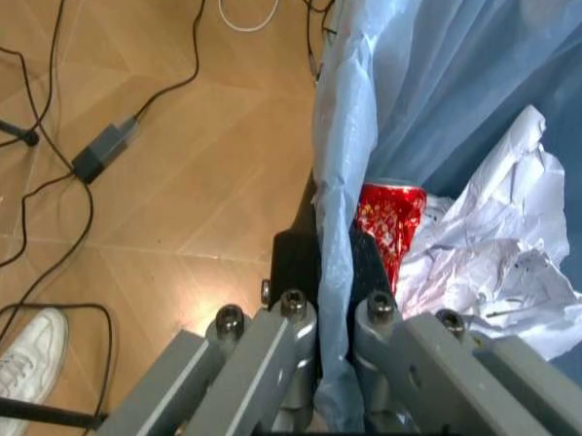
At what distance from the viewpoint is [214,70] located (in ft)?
3.08

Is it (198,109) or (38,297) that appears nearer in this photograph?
(38,297)

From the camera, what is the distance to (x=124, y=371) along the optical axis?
2.312 ft

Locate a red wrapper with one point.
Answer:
(391, 218)

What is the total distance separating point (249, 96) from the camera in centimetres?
93.1

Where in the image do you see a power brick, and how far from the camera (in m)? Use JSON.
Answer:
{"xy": [103, 150], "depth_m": 0.802}

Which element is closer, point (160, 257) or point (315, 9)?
point (160, 257)

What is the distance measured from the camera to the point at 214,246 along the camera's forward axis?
2.634 ft

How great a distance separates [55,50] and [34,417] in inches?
29.81

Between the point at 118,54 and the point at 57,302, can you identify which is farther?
the point at 118,54

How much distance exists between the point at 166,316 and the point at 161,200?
224mm

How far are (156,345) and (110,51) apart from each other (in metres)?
0.65

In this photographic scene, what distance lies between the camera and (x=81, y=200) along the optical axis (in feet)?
2.60

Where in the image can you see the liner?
(336,184)

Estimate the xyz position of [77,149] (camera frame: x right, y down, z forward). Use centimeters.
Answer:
(-56.0, -13.5, 82.8)

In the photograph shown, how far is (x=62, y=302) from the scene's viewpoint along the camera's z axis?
72.6 cm

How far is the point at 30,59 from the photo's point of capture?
2.889ft

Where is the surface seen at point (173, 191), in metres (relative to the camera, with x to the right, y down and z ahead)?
(-0.306, -0.053, 0.828)

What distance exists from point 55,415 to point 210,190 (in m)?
0.47

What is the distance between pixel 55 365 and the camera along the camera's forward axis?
26.55 inches
